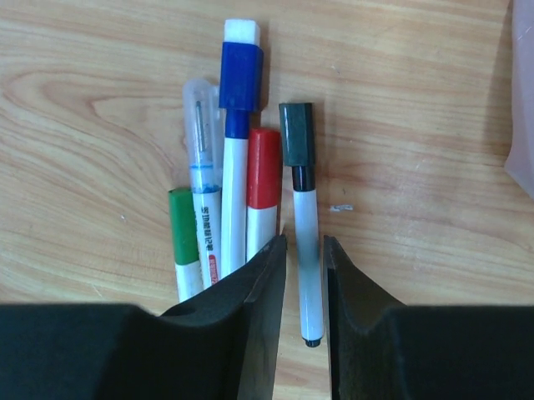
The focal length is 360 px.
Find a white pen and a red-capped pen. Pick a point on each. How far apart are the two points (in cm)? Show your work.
White pen: at (296, 112), depth ≈ 13.2 cm
Red-capped pen: at (264, 178), depth ≈ 13.8 cm
Gap in the image plane ≈ 2.7 cm
Depth gap = 13.8 - 13.2 = 0.6 cm
Distance = sqrt(gap in the image plane^2 + depth gap^2) = sqrt(2.7^2 + 0.6^2) = 2.8 cm
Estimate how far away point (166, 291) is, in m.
0.165
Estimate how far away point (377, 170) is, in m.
0.144
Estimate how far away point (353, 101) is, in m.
0.138
